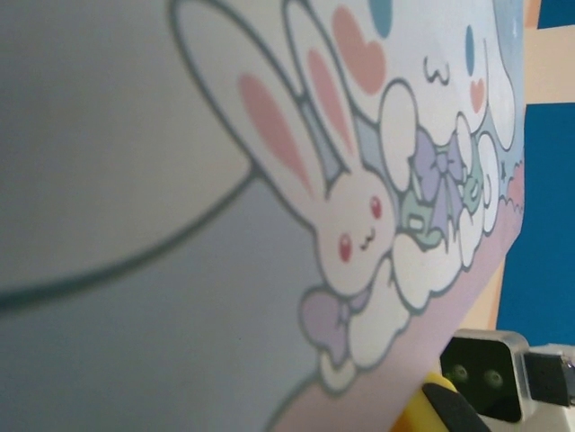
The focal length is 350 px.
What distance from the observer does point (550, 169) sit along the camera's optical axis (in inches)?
19.97

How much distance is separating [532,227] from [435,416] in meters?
0.570

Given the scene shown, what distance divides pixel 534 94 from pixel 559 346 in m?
0.464

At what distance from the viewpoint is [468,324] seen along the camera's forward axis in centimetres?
54.7

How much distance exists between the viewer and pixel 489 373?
0.610 ft

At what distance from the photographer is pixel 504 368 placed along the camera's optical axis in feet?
0.591

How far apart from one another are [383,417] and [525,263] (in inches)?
22.43

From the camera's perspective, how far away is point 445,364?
0.672ft

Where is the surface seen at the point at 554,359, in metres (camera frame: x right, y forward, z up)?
(0.135, 0.177, -0.073)

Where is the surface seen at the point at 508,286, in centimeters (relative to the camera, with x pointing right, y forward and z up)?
(33.1, 52.5, -10.6)

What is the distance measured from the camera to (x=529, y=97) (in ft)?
1.719

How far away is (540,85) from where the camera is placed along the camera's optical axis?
519 mm

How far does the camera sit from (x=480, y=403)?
0.616 feet

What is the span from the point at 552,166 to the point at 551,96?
10.2cm

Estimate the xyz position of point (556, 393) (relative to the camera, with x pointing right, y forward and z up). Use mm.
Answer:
(132, 173, -88)

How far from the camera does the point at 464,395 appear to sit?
19.5 centimetres
